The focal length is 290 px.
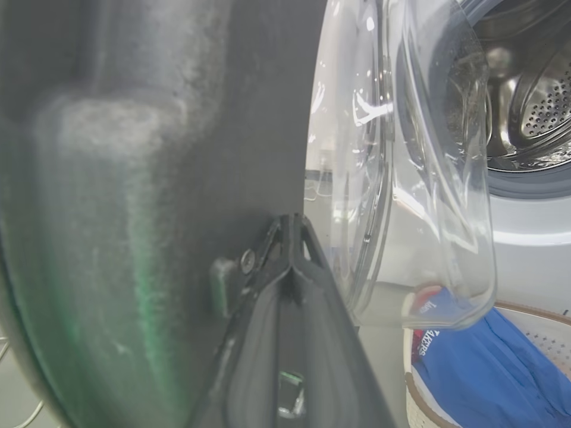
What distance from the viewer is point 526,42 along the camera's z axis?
62.0cm

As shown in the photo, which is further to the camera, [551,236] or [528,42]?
[528,42]

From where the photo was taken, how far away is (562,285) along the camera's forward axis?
0.49m

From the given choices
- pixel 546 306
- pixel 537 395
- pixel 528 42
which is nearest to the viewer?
pixel 537 395

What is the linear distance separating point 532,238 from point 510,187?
0.10 m

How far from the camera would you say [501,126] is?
0.73 metres

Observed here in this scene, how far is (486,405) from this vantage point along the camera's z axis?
1.329 feet

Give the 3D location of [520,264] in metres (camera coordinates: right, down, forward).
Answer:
(0.424, 0.093, 0.504)

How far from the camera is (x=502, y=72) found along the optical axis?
0.67m

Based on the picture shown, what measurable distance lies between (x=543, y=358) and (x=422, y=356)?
0.18 metres

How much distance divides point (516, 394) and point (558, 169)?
1.134 feet

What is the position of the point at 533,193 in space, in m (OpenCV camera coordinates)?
(0.406, -0.033, 0.452)

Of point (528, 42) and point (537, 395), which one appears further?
point (528, 42)

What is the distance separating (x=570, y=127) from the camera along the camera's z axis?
0.65 m

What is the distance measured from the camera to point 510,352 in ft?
1.45

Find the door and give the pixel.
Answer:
(440, 175)

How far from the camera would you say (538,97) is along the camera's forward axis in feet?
2.18

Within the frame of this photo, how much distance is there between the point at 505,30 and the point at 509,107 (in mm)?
185
